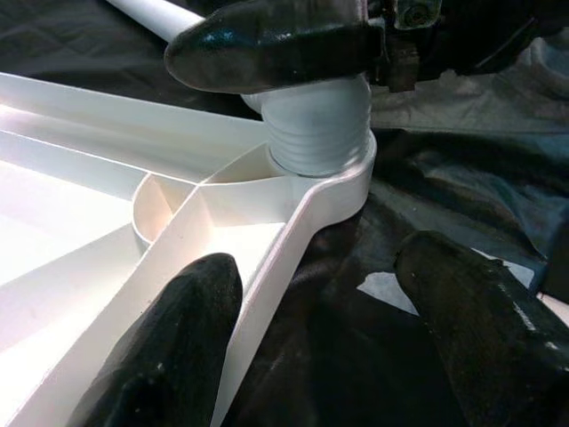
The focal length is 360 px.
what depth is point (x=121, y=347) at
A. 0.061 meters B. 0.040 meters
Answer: A
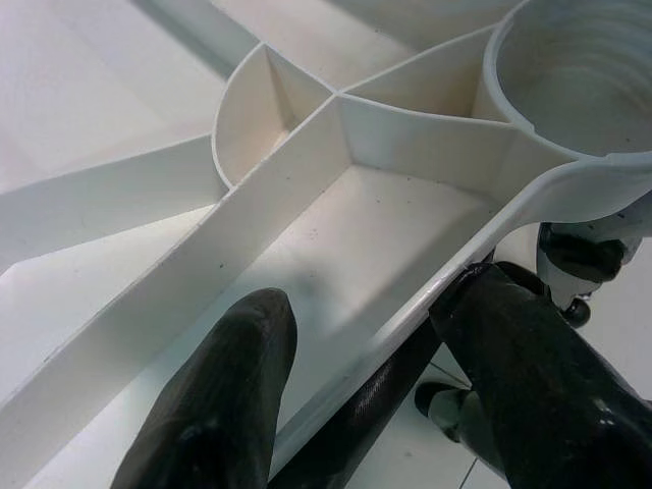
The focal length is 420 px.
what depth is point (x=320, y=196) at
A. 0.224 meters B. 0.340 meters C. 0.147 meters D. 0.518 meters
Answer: C
